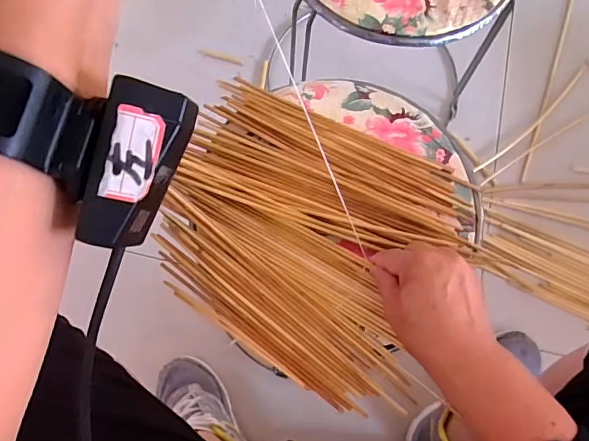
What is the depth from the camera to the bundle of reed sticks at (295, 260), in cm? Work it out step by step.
Edge pixels: (201, 124), (467, 245)
Physical span parallel to the image plane ~ 27.8 cm
Span in pixels = sqrt((467 - 201)**2 + (245 - 124)**2) = 292 px
Focal length ~ 450 px
Depth = focal length * physical span / span in pixels = 450 * 27.8 / 292 = 42.8 cm
